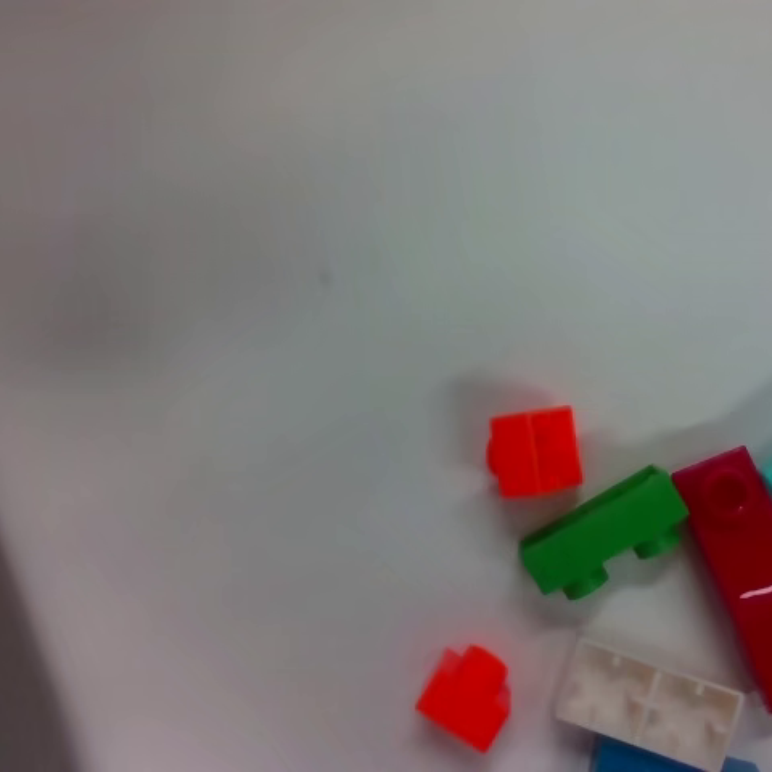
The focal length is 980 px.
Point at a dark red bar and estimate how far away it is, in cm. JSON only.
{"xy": [756, 570], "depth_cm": 18.3}
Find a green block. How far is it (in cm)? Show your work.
Pixel: (639, 513)
Opposite edges: (533, 577), (679, 496)
Span in pixels = √((679 - 533)² + (577 - 496)²) = 167 px
True span ≈ 3.1 cm
Depth = focal length · true span / span in pixels = 980 · 3.1 / 167 = 18.2 cm
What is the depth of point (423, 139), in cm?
20.0
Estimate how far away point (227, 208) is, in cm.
20.2
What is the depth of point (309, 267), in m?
0.20
